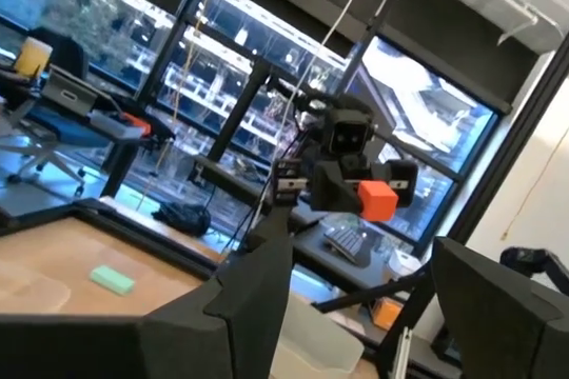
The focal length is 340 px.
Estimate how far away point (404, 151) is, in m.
3.66
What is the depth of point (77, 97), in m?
1.76
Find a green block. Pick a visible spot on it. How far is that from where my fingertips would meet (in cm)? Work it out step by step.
Where the fingertips would meet: at (362, 252), depth ~ 11.0 cm
Green block: at (103, 275), depth ~ 55.5 cm
Forward = object depth - fingertip depth = 55.5 - 11.0 = 44.5 cm
Right of the fingertips ~ -38.4 cm
Down from the fingertips ~ 11.7 cm
Total distance = sqrt(forward**2 + right**2 + down**2) = sqrt(44.5**2 + (-38.4)**2 + 11.7**2) = 59.9 cm
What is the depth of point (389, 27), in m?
3.30
